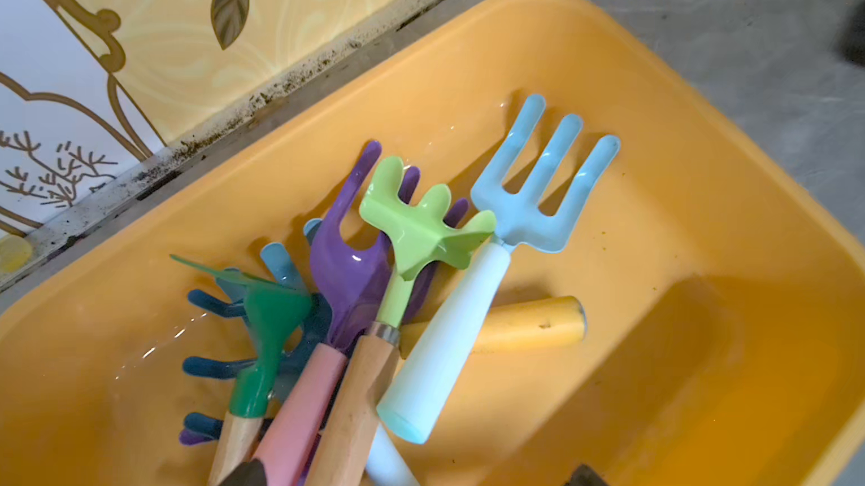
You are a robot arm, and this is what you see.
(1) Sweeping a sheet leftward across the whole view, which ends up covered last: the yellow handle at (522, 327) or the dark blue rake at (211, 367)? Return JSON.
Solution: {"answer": "the dark blue rake"}
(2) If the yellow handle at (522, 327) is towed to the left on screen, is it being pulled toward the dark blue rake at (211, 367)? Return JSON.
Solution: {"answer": "yes"}
